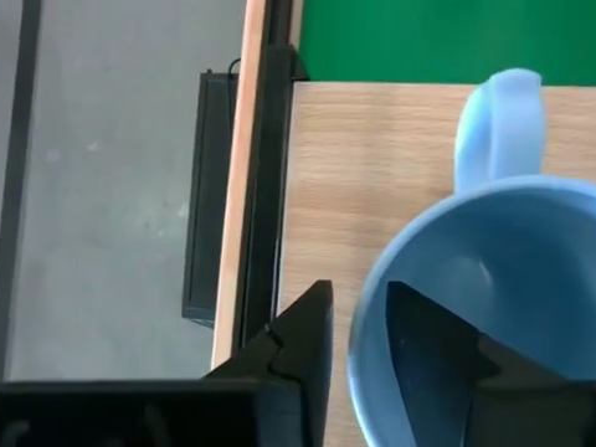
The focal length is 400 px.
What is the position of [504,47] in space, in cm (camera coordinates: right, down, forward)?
(17.4, -14.8, 32.6)

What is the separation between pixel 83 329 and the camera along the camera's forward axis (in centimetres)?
132.3

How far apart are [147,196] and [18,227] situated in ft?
1.600

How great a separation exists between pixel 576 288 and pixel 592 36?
29.6cm

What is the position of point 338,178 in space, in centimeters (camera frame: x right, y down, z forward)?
(2.1, -2.3, 20.6)

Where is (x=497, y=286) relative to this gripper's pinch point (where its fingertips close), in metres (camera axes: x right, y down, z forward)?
(0.058, 0.004, 0.038)

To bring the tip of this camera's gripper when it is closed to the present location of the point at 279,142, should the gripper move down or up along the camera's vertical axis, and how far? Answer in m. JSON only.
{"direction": "up", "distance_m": 0.062}

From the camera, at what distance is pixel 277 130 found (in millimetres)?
209

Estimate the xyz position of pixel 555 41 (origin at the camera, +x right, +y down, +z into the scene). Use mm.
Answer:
(214, -151, 319)

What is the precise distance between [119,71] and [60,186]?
43.0cm

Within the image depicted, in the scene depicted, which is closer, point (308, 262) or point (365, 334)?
point (365, 334)

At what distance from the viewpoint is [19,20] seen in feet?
4.787

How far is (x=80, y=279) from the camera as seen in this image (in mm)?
1338

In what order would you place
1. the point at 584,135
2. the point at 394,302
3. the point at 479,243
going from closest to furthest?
1. the point at 394,302
2. the point at 479,243
3. the point at 584,135

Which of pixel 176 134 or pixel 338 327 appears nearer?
pixel 338 327

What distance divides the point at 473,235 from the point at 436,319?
0.229ft

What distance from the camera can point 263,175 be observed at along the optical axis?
212 mm

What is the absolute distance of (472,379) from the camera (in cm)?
5.7

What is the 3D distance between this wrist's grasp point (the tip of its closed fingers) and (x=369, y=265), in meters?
0.093

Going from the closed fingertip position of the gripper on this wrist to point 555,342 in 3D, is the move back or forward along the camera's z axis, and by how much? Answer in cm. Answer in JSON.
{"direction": "forward", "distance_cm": 2.4}

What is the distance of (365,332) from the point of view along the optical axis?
101 millimetres

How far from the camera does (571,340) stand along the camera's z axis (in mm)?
128

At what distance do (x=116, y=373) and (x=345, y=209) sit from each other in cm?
132.5

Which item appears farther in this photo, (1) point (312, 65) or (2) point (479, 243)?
(1) point (312, 65)

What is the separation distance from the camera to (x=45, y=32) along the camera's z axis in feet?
4.701

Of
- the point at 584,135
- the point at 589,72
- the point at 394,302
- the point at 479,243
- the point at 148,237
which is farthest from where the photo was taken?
the point at 148,237

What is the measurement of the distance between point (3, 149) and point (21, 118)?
0.125m
